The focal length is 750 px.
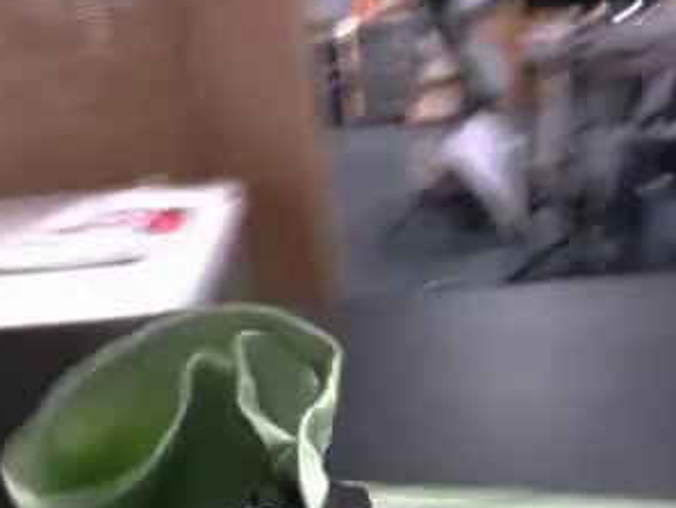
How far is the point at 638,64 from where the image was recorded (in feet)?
7.347

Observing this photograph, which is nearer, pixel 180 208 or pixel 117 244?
pixel 117 244

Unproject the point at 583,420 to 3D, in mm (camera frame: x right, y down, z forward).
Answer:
(139, 95, 431)

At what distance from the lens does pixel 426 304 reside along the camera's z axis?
605 mm

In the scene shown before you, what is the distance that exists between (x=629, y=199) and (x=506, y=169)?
1.115 meters

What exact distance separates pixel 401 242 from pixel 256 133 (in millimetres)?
2277

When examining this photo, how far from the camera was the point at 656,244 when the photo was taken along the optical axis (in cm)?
303.9

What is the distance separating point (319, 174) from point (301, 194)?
0.048 meters

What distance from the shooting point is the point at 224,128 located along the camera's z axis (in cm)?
131.2

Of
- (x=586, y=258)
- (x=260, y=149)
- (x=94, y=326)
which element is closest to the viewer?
(x=94, y=326)

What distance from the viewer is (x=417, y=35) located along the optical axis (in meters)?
6.044

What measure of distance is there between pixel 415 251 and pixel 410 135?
8.772 feet

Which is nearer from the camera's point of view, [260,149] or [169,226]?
[169,226]

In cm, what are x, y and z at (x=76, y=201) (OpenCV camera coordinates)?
(-37.3, -7.4, 104.5)

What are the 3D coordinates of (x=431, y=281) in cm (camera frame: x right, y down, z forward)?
(34.9, 11.0, 290.5)

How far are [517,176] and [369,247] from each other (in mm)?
726

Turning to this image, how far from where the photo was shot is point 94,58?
1.326 m

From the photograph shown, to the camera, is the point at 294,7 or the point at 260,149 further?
the point at 260,149

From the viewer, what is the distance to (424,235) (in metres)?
3.451

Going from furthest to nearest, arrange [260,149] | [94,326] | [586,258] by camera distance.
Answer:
[586,258]
[260,149]
[94,326]

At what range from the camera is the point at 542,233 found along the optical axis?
3.312 m

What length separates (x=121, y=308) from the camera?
0.684 meters

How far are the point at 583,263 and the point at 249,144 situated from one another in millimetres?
1712
